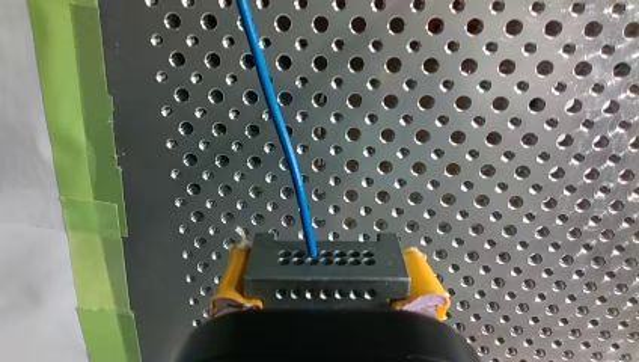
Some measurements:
### What is the depth value of the spot at (x=68, y=133)? In centimeters, please. Format: JSON
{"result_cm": 27.9}

### Checking: how far is the perforated table seen at (x=489, y=151) from my camera right now? In centimeters, please. Format: JSON
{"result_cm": 26.5}

### Check whether the distance from the camera to the spot at (x=134, y=107) is below 50 cm. Format: JSON
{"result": true}

### Seen from the camera, which is farther off, the black connector seen at (x=326, y=267) or the spot at (x=6, y=38)? Format: JSON
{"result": "spot at (x=6, y=38)"}

